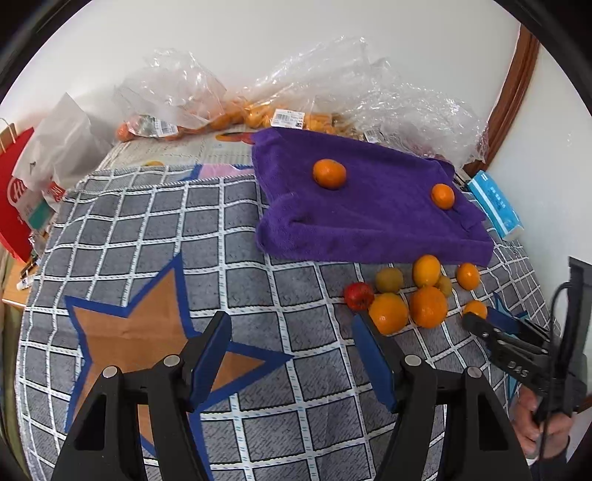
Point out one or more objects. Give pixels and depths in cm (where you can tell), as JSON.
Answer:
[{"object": "red paper bag", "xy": [15, 192]}, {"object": "small red fruit", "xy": [358, 295], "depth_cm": 17.6}, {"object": "purple towel", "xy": [370, 218], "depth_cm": 25.1}]

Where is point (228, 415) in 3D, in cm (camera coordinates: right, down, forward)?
(-4.0, 10.1, 11.6)

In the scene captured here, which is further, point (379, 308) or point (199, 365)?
point (379, 308)

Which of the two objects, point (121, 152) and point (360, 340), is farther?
point (121, 152)

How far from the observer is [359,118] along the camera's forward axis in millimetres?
342

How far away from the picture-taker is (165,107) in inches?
8.98

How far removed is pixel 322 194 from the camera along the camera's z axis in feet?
0.84

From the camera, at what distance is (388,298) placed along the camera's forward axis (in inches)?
6.61

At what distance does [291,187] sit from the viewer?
0.755 ft

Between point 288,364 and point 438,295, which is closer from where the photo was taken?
point 288,364

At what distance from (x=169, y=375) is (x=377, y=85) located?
1.630 feet

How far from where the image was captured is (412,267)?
0.737 ft

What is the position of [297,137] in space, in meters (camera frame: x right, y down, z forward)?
(0.009, -0.171, 0.294)

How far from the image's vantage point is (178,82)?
18.8 centimetres

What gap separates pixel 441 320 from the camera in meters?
0.17

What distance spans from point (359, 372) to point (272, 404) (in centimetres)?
6.8

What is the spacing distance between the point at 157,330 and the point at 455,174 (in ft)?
1.99

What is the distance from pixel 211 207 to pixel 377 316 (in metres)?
0.19
